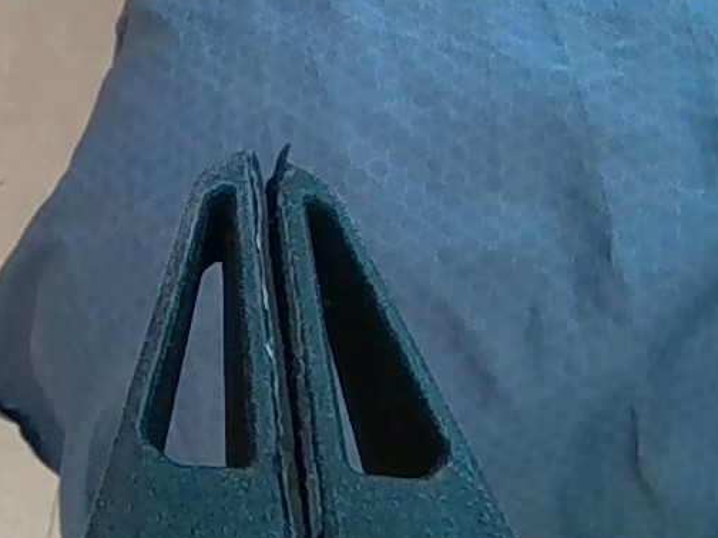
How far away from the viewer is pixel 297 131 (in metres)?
0.31

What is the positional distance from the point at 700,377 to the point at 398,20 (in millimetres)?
152

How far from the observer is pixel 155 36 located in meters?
0.31

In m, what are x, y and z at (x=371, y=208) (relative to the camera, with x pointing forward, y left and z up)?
(0.305, -0.002, 0.020)

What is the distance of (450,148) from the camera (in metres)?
0.31

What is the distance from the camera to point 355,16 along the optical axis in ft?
1.06

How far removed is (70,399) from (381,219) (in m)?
0.13

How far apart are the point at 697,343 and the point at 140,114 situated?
194mm

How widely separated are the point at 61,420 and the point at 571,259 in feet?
0.61

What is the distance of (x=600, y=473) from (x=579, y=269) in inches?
3.06

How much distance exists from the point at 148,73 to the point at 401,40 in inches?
3.41

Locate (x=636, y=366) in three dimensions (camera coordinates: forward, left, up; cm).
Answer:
(32.1, -8.6, -3.1)

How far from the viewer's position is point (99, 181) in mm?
304

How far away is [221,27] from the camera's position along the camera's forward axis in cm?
31.5

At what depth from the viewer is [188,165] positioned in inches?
11.75

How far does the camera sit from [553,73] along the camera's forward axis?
1.058ft

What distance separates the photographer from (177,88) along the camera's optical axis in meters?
0.30

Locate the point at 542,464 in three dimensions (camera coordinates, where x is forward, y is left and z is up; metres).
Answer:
(0.335, -0.059, -0.066)
